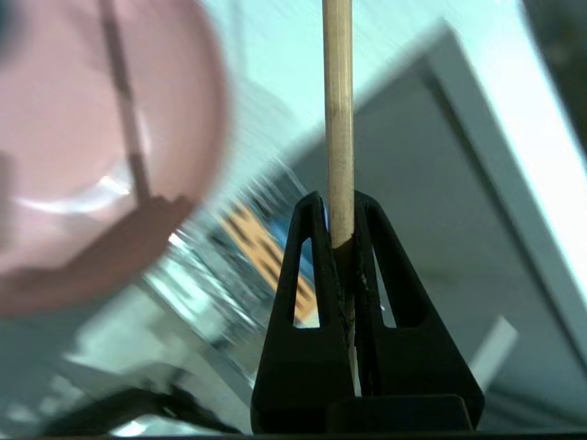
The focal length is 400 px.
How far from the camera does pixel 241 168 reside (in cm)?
26.0

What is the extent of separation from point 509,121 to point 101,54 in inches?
13.46

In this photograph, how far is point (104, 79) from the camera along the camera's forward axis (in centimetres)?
23.0

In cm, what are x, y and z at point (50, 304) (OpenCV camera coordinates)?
(-12.0, 4.2, 19.9)

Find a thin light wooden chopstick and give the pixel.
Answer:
(338, 91)

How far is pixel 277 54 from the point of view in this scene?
27.5 centimetres

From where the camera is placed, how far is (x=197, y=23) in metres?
0.233

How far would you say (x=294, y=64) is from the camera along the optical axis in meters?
0.280

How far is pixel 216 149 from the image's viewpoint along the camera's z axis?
235 mm

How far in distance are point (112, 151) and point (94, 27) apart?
7.1 cm

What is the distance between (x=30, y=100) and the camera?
0.700ft

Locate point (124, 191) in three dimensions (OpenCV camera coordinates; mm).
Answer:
(-97, -16, 231)

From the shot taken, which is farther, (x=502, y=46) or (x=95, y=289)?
(x=502, y=46)

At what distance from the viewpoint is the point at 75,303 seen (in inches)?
8.05

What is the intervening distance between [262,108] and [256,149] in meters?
0.029

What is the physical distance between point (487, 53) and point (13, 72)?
1.198 ft

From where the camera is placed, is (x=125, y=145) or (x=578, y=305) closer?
(x=125, y=145)

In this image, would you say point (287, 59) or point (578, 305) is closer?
point (287, 59)
